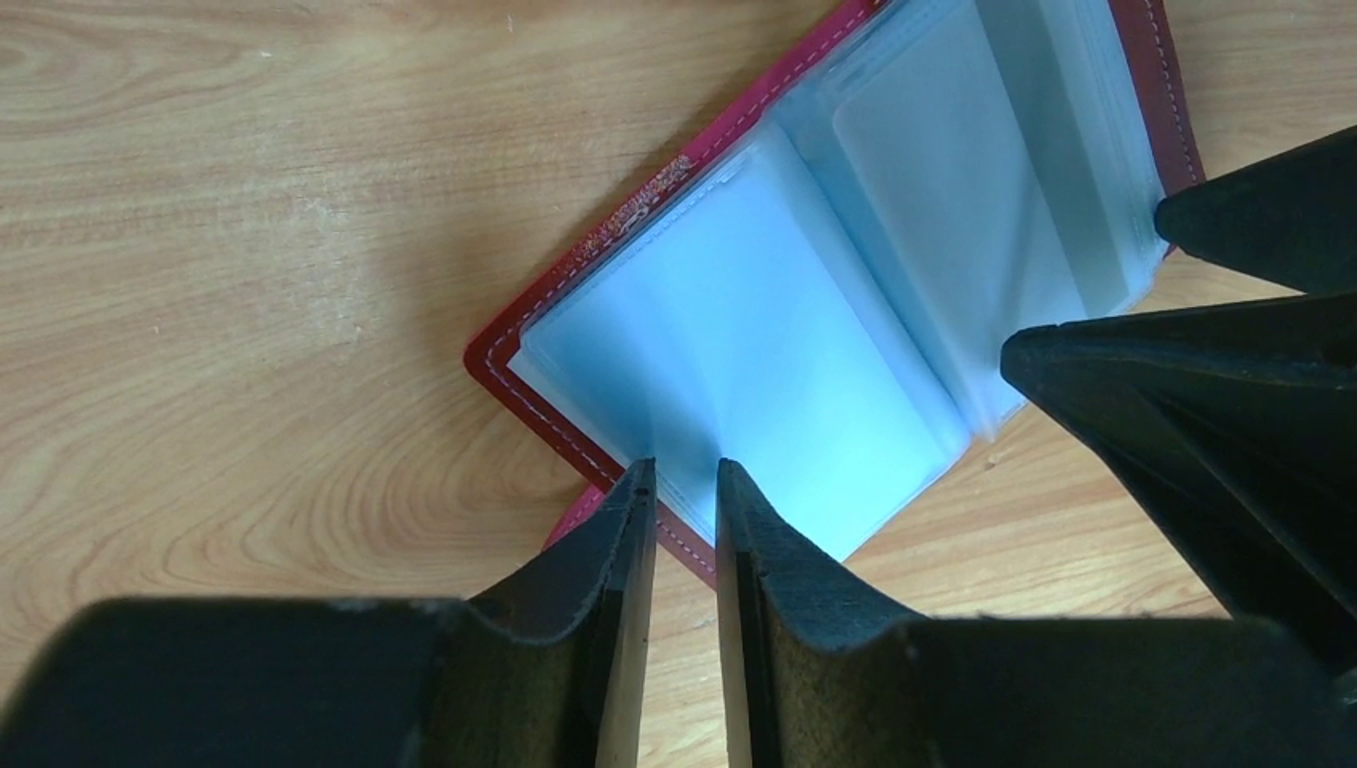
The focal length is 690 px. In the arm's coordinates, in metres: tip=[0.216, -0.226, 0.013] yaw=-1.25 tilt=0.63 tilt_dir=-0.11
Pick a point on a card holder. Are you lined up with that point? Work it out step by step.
Card holder: pixel (906, 207)
Going straight down, the gripper lands at: (681, 468)
Offset right in the image ≈ 0.046 m
Offset up in the image ≈ 0.055 m
Image right, in the arm's axes = (cos(yaw), sin(yaw)) = (cos(-1.25), sin(-1.25)) = (0.315, -0.949)
Image up, in the arm's axes = (-sin(yaw), cos(yaw)) = (0.949, 0.315)
Move = offset right × image right + offset up × image up = 0.046 × (0.315, -0.949) + 0.055 × (0.949, 0.315) = (0.067, -0.026) m
Target = tip + move = (0.216, -0.226) + (0.067, -0.026) = (0.283, -0.252) m
Length of the move = √(0.067² + (-0.026)²) = 0.072 m
Lined up (within 0.02 m)? 0.072 ≥ 0.02, so no
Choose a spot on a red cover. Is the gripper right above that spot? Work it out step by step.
Red cover: pixel (714, 143)
Going straight down, the gripper lands at: (681, 468)
Offset right in the image ≈ 0.007 m
Offset up in the image ≈ 0.067 m
Image right, in the arm's axes = (cos(yaw), sin(yaw)) = (cos(-1.25), sin(-1.25)) = (0.315, -0.949)
Image up, in the arm's axes = (-sin(yaw), cos(yaw)) = (0.949, 0.315)
Move = offset right × image right + offset up × image up = 0.007 × (0.315, -0.949) + 0.067 × (0.949, 0.315) = (0.066, 0.014) m
Target = tip + move = (0.216, -0.226) + (0.066, 0.014) = (0.282, -0.212) m
Length of the move = √(0.066² + 0.014²) = 0.067 m
Lined up (within 0.02 m)? 0.067 ≥ 0.02, so no
